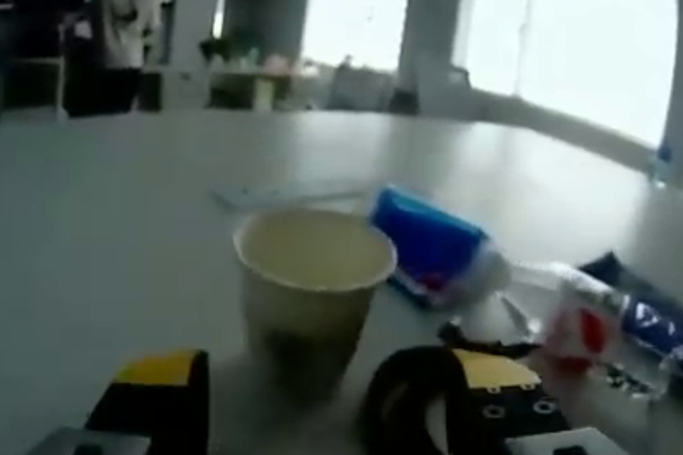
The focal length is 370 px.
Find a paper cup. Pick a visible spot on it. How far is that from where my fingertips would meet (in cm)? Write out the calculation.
Where the fingertips would meet: pixel (316, 344), depth ≈ 12.4 cm
Paper cup: pixel (314, 266), depth ≈ 18.3 cm
Ahead = object depth - fingertip depth = 18.3 - 12.4 = 5.9 cm
Right of the fingertips ≈ -0.2 cm
Down from the fingertips ≈ -1.8 cm
Straight-line distance = √(ahead² + right² + down²) = √(5.9² + (-0.2)² + (-1.8)²) = 6.2 cm
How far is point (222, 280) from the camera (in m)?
0.25
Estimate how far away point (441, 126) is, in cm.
124.9
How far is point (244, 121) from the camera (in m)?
0.82
